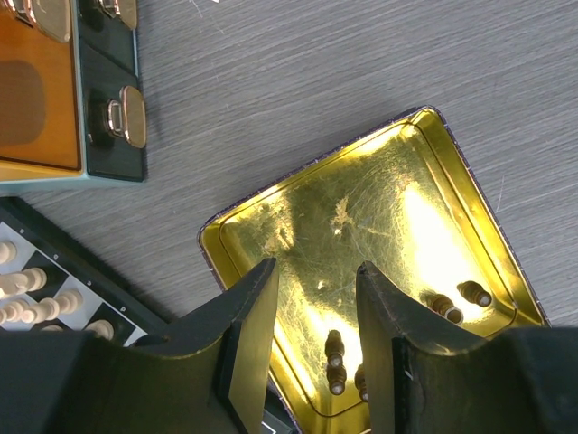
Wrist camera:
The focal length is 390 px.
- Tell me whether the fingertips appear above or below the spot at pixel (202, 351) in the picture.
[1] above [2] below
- 1
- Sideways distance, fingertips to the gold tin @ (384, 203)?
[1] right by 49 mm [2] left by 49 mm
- 1
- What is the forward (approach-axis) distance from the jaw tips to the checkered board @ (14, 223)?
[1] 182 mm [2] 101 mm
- 2
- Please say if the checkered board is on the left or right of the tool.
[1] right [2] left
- 2
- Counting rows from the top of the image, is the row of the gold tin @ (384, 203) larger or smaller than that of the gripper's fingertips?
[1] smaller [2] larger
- 1
